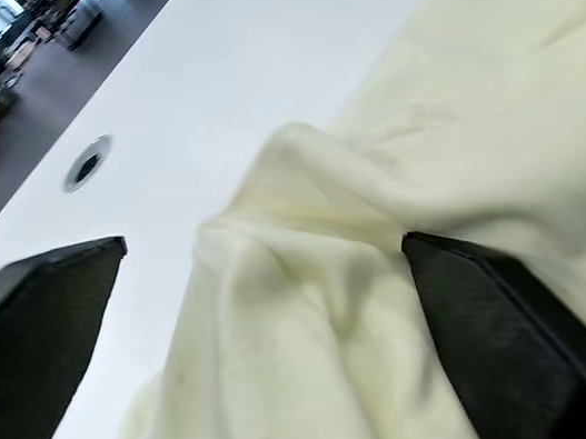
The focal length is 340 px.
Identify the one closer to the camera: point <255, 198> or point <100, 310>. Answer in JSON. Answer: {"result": "point <100, 310>"}
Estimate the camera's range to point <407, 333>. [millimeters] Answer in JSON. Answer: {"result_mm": 79}
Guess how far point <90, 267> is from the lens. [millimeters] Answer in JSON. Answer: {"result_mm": 81}
